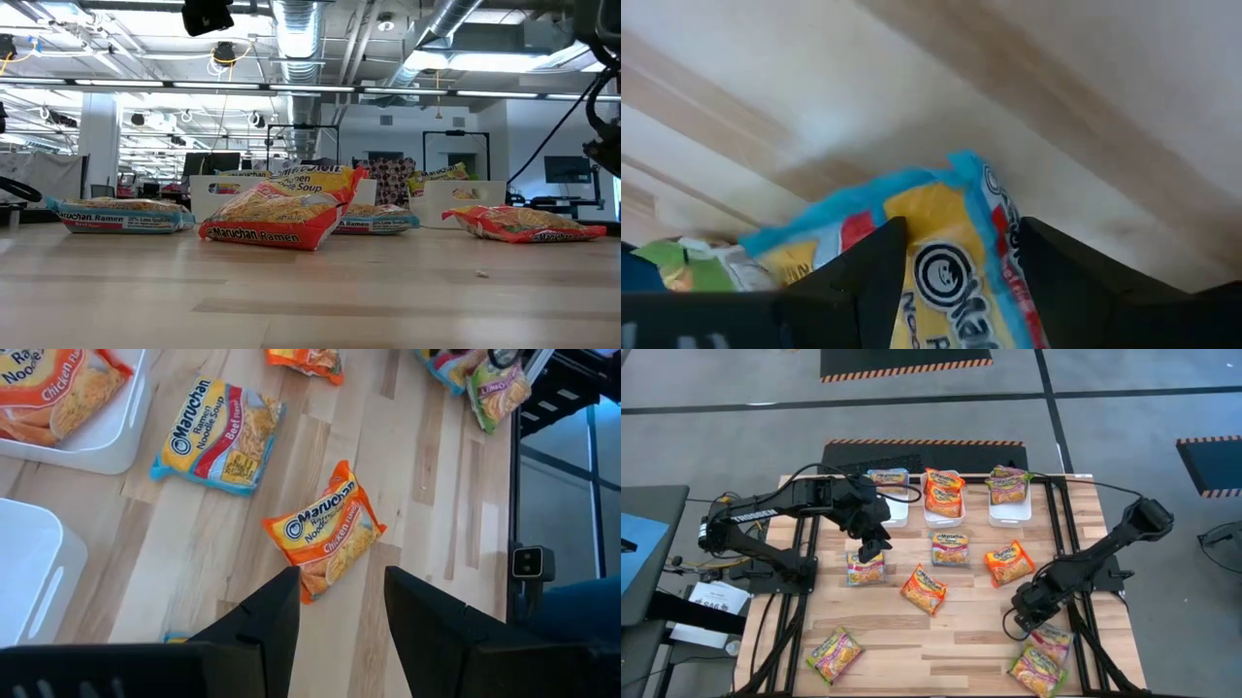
Q1. Does the TCP fall short of the orange packet at pixel (325, 528) after 10 centimeters along its heading? (yes/no)
A1. Yes.

